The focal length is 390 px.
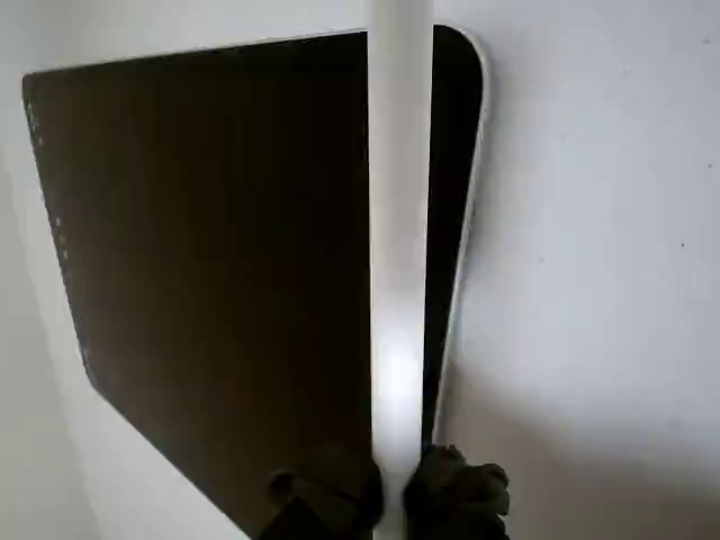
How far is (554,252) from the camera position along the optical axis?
6.2 centimetres

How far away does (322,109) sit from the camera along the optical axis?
0.08m

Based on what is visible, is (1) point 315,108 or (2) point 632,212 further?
(1) point 315,108

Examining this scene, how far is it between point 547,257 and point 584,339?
1.5 cm

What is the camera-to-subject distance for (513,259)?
0.07m

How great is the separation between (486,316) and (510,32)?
0.149ft

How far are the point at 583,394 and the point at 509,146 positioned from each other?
0.141ft

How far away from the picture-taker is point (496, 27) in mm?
58

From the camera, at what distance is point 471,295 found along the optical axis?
0.07 metres

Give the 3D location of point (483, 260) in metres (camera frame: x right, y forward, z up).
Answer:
(0.028, 0.070, 0.006)

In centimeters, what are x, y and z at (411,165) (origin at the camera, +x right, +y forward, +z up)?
(1.3, 6.1, 2.0)

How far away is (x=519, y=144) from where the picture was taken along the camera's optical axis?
61mm

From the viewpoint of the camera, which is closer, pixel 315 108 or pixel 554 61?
pixel 554 61

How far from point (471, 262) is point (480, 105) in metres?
0.03

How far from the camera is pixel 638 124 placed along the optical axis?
5.1cm

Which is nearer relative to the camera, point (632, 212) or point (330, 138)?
point (632, 212)

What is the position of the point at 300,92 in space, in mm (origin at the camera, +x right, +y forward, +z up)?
(-6, 78, 41)

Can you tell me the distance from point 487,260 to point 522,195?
1.2 cm

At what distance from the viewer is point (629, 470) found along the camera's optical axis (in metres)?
0.07

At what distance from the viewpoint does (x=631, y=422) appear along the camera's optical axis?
6.3 cm

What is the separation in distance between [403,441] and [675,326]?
0.157ft
